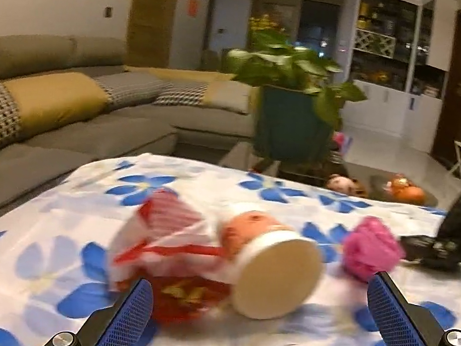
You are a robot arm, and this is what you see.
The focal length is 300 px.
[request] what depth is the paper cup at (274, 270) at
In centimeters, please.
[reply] I'd say 19.8 centimeters.
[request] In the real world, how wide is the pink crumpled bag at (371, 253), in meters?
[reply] I'd estimate 0.059 meters.
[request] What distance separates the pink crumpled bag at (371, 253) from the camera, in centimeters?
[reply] 24.9 centimeters.
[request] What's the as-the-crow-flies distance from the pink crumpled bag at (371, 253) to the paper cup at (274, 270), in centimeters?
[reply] Approximately 10.0 centimeters.
